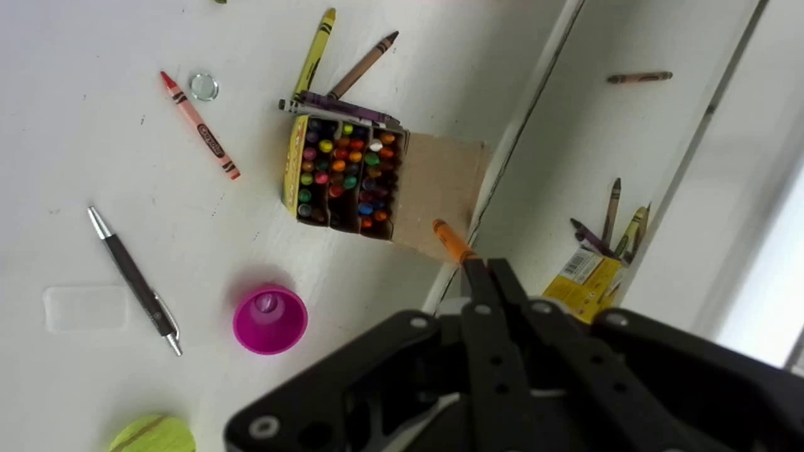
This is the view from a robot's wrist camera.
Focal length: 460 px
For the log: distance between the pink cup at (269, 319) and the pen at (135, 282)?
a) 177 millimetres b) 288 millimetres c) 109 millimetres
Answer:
c)
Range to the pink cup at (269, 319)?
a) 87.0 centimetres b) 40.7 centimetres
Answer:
b)
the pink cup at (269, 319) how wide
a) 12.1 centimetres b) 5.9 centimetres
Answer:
b)
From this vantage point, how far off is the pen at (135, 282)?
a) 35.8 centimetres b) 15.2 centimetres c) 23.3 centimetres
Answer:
a)
